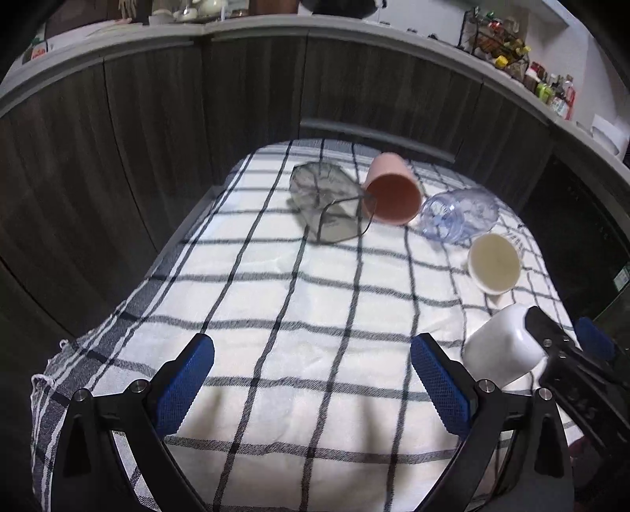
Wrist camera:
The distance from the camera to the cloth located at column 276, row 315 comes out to 0.195 m.
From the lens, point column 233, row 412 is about 0.138 m away.
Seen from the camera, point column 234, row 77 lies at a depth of 0.608 m.
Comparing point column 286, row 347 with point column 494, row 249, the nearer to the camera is point column 286, row 347.
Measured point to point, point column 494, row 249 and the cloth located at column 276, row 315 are 0.244 m apart.
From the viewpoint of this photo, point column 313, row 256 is 0.242 m away.
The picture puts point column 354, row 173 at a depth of 0.373 m.
